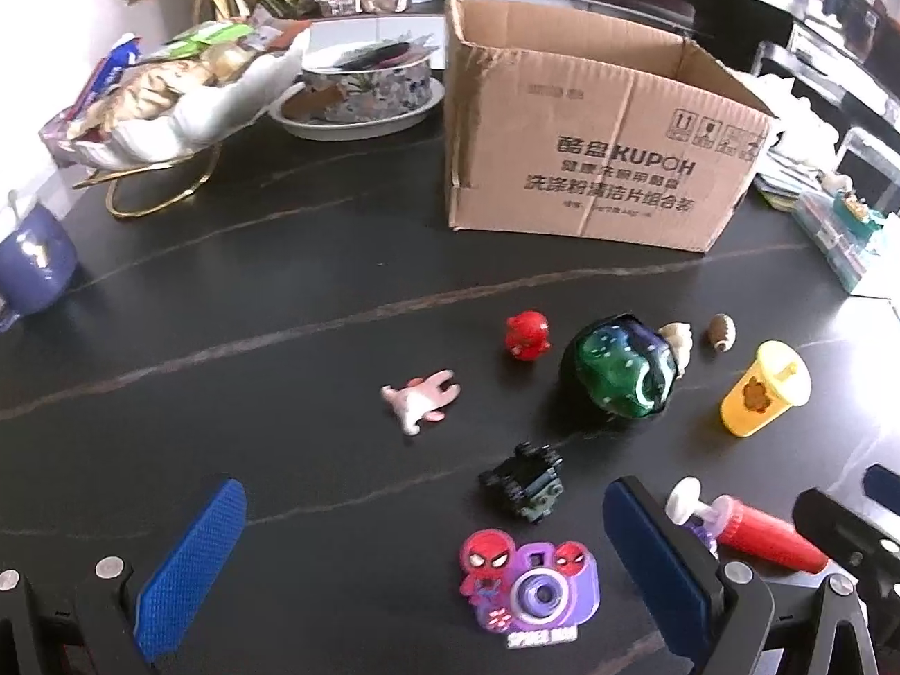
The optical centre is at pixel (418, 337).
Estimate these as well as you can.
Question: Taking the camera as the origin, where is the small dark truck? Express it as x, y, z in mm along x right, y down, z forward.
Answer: (45, 55, 180)

